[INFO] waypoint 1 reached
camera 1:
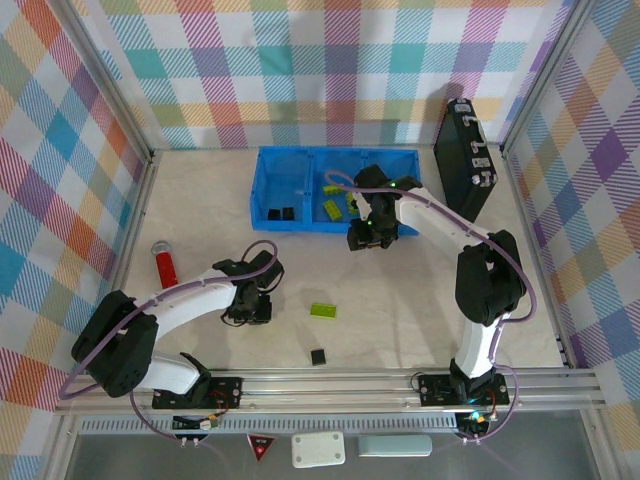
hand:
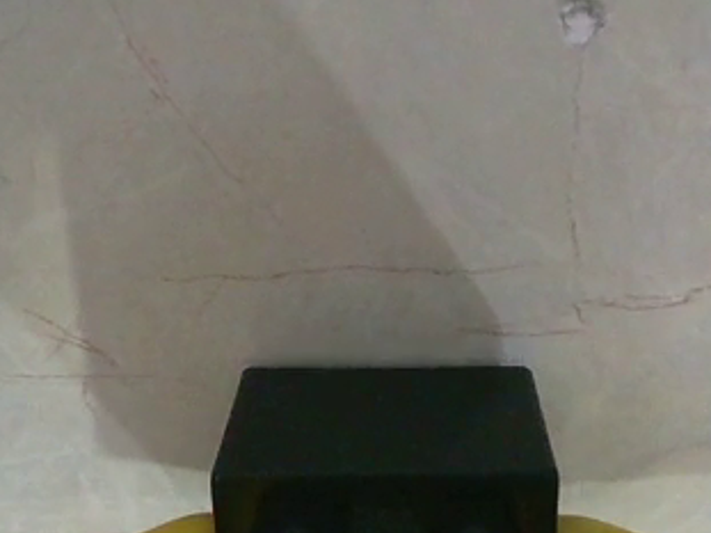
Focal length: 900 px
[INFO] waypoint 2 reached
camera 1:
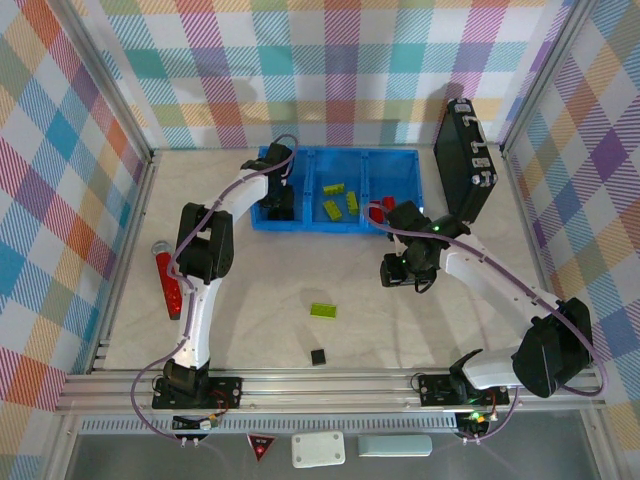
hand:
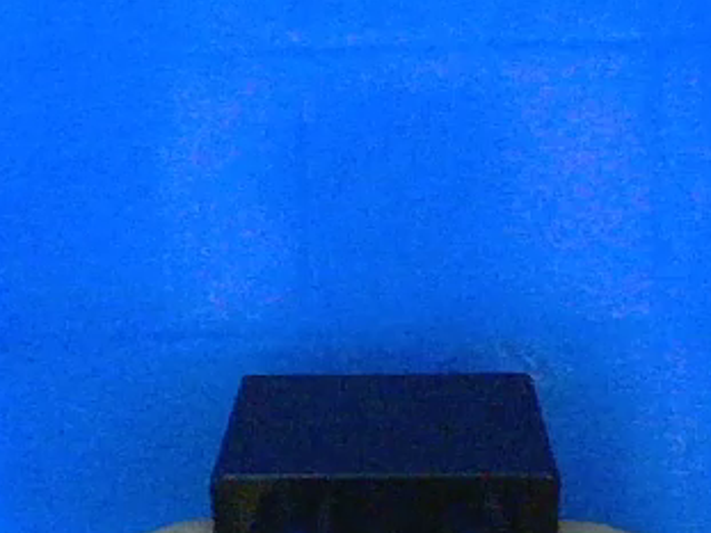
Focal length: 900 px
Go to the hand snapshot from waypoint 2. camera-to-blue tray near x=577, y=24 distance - 10.3 cm
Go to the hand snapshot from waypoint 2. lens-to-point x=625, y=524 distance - 10.8 cm
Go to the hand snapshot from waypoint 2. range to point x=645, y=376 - 10.6 cm
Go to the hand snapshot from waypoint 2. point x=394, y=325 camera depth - 10.7 cm
